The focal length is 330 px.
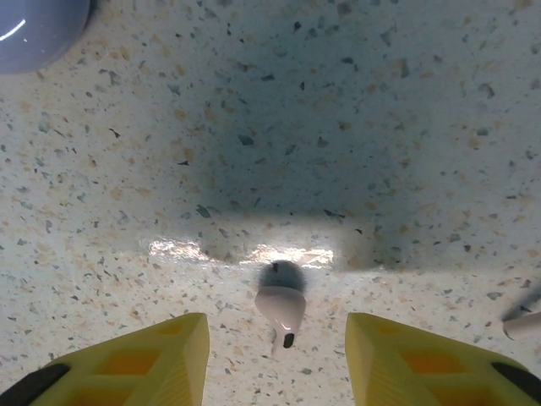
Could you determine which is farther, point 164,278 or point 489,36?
point 164,278

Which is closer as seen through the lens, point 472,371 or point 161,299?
point 472,371

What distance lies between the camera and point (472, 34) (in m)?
0.08

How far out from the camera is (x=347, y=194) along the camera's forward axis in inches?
3.83

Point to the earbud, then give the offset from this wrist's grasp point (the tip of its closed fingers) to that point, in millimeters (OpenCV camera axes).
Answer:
(281,307), offset (2, -3, 10)

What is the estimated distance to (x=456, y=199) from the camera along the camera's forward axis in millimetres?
95

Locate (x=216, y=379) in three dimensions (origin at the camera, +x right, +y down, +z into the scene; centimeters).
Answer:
(-2.2, 6.9, 13.1)

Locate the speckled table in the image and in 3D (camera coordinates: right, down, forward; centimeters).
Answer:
[380,127], at (2.9, -2.1, 8.9)

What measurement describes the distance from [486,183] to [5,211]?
0.494 ft

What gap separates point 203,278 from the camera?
11.3cm

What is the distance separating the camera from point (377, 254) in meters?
0.10

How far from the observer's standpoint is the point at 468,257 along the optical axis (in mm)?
102

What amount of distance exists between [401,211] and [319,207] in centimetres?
2.4

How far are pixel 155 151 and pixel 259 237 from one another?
41mm

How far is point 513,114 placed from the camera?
0.09 metres

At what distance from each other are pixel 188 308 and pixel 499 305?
10.5cm

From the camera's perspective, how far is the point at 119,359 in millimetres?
71

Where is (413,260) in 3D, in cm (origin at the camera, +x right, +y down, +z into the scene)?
(4.5, 1.7, 10.3)

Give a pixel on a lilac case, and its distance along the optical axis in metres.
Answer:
(34,20), 0.070 metres

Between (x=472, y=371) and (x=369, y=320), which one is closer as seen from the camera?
(x=472, y=371)
